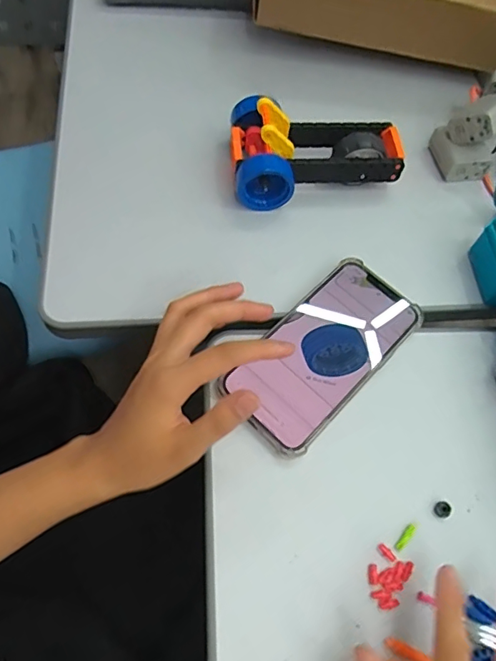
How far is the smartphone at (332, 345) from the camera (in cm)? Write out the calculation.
Opposite edges: (387, 282), (255, 428)
Physical size parallel to the image plane ~ 15.1 cm
Apparent size = sqrt((387 - 255)**2 + (428 - 282)**2) = 197 px
Focal length ~ 500 px
Distance from the camera = focal length * physical size / apparent size = 500 * 15.1 / 197 = 38.3 cm
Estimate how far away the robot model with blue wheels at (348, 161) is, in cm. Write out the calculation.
Opposite edges: (230, 153), (403, 153)
Physical size parallel to the image plane ~ 15.5 cm
Apparent size = 403 - 230 = 173 px
Distance from the camera = focal length * physical size / apparent size = 500 * 15.5 / 173 = 44.8 cm
